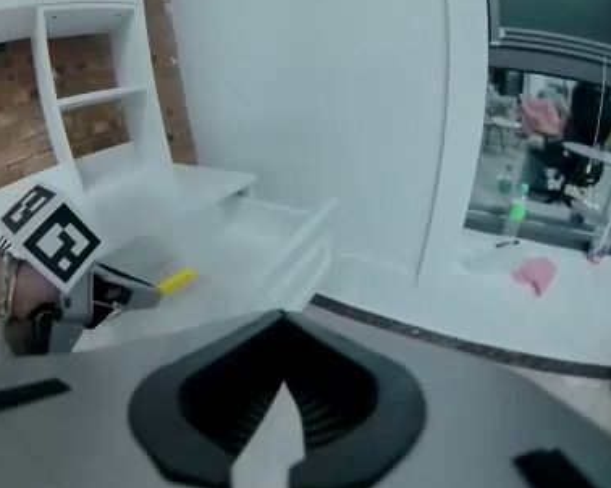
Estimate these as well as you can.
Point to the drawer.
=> [262, 236]
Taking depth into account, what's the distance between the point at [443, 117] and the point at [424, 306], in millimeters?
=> 601
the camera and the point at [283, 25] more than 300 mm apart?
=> yep
